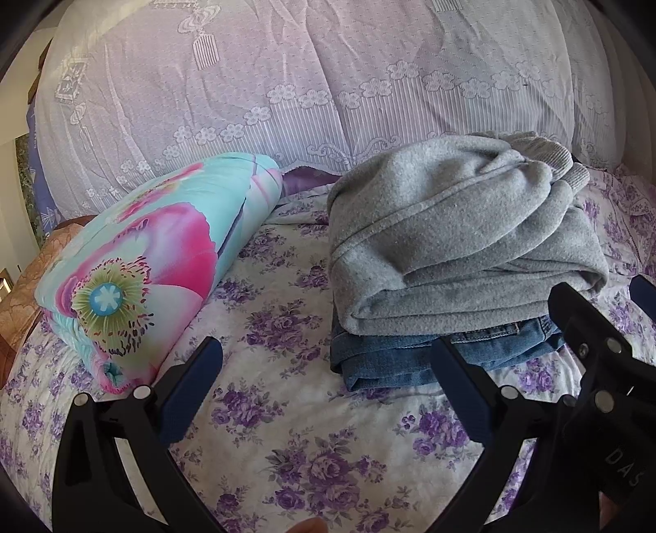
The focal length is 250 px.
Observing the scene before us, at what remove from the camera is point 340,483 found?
0.126 metres

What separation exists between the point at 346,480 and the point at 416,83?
500 millimetres

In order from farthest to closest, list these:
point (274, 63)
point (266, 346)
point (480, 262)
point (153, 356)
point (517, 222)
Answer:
point (274, 63) > point (266, 346) > point (153, 356) > point (480, 262) > point (517, 222)

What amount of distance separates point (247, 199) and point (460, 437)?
1.232 ft

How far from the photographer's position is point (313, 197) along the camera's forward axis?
452 millimetres

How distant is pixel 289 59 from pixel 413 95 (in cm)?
22.1

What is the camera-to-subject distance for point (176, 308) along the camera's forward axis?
0.708 feet

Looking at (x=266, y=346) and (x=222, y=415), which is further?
(x=266, y=346)

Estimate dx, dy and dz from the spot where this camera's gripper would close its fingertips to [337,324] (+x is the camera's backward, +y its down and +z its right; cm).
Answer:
(-5.3, 0.6, 0.9)

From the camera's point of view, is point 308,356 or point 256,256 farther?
point 256,256

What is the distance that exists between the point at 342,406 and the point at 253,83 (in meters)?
0.500

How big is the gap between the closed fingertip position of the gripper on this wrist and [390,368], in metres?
0.057

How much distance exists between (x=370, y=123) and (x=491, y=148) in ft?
0.930

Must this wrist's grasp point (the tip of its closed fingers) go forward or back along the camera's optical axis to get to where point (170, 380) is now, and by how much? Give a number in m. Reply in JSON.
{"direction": "back", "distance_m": 0.058}

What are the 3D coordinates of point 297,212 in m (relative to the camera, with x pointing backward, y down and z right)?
(-0.436, -0.100, -0.051)

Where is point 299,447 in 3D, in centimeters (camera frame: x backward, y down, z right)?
(-15.1, 13.0, -1.9)

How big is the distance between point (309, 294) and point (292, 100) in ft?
1.123

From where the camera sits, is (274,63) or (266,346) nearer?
(266,346)

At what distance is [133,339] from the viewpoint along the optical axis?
0.164 meters

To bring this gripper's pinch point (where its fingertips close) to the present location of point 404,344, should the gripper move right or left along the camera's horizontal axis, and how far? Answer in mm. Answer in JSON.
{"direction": "right", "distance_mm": 53}

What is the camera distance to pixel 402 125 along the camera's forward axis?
361mm

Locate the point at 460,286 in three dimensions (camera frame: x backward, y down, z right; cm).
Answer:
(-15.0, 1.1, 8.9)

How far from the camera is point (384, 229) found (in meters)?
0.145

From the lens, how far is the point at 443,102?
0.310m

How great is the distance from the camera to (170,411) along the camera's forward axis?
6.1 centimetres

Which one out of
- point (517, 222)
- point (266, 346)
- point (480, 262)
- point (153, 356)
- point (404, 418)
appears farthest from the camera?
point (266, 346)

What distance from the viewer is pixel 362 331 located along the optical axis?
16.2cm
